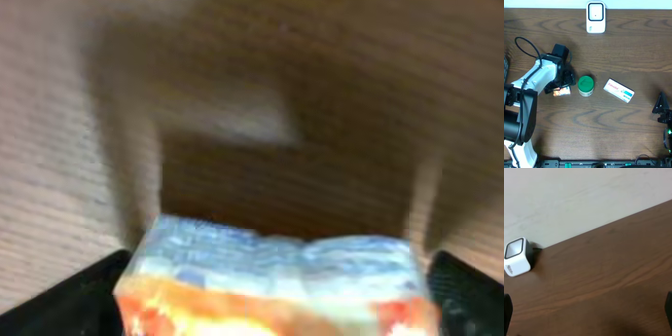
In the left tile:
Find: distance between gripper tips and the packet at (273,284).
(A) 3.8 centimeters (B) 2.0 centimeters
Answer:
(B)
